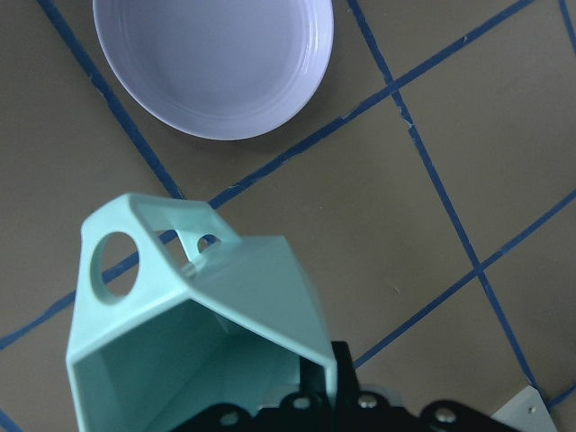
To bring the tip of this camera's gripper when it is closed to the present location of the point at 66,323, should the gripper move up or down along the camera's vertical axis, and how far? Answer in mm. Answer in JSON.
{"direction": "down", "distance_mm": 38}

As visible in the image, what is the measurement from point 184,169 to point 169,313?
8.47 inches

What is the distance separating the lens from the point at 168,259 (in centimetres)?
13.8

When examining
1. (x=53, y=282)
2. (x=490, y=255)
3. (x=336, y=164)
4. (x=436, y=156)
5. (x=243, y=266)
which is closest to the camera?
(x=243, y=266)

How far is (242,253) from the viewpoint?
17.8cm

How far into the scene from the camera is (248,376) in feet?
0.620

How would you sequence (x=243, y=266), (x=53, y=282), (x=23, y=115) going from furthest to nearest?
(x=53, y=282), (x=23, y=115), (x=243, y=266)

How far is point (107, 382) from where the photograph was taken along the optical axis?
146mm

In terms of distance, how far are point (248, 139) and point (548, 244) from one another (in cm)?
40.3

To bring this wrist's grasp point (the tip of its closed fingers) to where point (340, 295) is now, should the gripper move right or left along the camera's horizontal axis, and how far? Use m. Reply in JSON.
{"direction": "right", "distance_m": 0.042}

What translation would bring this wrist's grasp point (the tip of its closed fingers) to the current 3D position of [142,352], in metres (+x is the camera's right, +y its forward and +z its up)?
(-0.072, 0.008, 0.003)

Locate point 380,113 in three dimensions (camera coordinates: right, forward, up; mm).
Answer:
(93, 433, 108)

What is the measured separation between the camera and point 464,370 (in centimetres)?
51.9

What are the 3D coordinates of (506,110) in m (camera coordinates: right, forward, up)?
(0.247, 0.477, 0.123)

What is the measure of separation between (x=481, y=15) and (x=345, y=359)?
0.447 meters

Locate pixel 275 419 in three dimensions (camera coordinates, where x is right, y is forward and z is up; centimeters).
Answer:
(-0.4, 10.8, -5.2)

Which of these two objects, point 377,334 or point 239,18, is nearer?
point 239,18

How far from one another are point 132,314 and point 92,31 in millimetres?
305

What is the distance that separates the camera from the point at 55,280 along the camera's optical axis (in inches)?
14.46

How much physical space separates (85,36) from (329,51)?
0.681 feet

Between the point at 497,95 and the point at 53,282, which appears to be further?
the point at 497,95

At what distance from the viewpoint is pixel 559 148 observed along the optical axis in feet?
1.671

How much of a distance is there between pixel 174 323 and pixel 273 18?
30.2 cm

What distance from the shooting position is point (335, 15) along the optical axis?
403mm

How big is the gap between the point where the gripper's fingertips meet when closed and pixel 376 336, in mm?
335

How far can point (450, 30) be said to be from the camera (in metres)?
0.441

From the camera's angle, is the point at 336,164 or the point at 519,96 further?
the point at 519,96
